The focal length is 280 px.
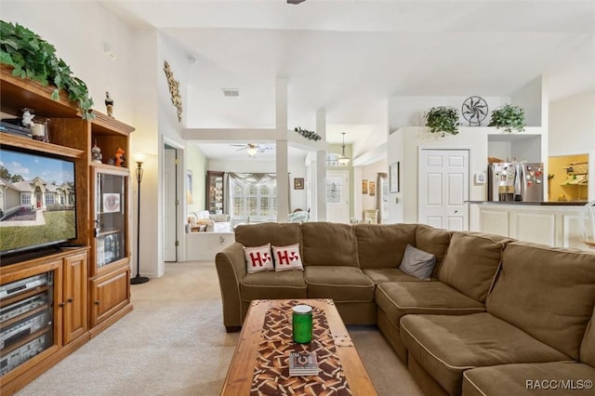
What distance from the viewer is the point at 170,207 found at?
16.9 ft

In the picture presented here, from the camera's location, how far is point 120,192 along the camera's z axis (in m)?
2.90

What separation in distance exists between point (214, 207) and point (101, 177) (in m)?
7.12

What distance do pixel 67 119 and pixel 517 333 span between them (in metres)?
3.58

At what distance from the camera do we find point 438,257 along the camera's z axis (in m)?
2.63

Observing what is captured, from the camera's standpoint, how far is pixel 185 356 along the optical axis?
2.09 metres

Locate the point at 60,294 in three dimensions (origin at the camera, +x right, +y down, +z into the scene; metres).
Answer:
(-1.75, 0.71, 2.06)

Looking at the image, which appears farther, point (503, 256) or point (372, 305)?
point (372, 305)

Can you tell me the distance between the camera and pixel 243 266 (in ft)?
8.76

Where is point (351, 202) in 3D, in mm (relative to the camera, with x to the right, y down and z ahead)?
(1895, 146, 9719)

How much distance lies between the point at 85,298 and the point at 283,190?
3333 millimetres

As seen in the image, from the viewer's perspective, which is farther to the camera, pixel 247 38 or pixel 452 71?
pixel 452 71

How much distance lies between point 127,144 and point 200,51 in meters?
2.27

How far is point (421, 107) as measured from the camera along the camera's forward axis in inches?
232

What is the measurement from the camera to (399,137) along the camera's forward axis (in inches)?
213

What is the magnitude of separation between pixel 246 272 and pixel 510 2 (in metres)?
4.31

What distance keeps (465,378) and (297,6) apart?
3.81 metres

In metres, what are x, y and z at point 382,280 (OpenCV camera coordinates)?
(0.78, 0.75, 2.54)

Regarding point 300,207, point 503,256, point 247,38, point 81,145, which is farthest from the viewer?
point 300,207

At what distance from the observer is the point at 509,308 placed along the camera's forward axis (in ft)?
5.67

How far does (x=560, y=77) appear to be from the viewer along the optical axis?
520cm

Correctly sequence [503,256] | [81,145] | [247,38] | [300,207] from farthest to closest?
[300,207] > [247,38] > [81,145] > [503,256]

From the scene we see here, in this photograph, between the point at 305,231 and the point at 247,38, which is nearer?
the point at 305,231
